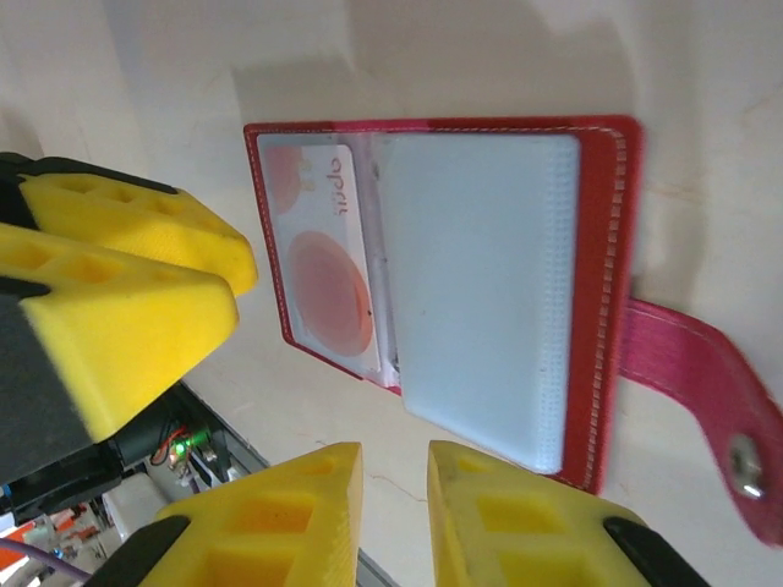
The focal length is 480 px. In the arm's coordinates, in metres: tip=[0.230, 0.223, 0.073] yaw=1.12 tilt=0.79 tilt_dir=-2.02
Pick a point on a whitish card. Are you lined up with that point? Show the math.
Whitish card: pixel (321, 269)
Where the gripper would land if it went straight down: (532, 361)
Offset right in the image ≈ -0.094 m
Offset up in the image ≈ -0.004 m
Image right, in the arm's axes = (cos(yaw), sin(yaw)) = (cos(1.12), sin(1.12)) = (0.436, 0.900)
Image up, in the arm's axes = (-sin(yaw), cos(yaw)) = (-0.900, 0.436)
Move = offset right × image right + offset up × image up = -0.094 × (0.436, 0.900) + (-0.004) × (-0.900, 0.436) = (-0.037, -0.086) m
Goal = tip + move = (0.230, 0.223) + (-0.037, -0.086) = (0.193, 0.137) m
Length of the move = √((-0.037)² + (-0.086)²) = 0.094 m
Lined up (within 0.02 m)? 0.094 ≥ 0.02, so no
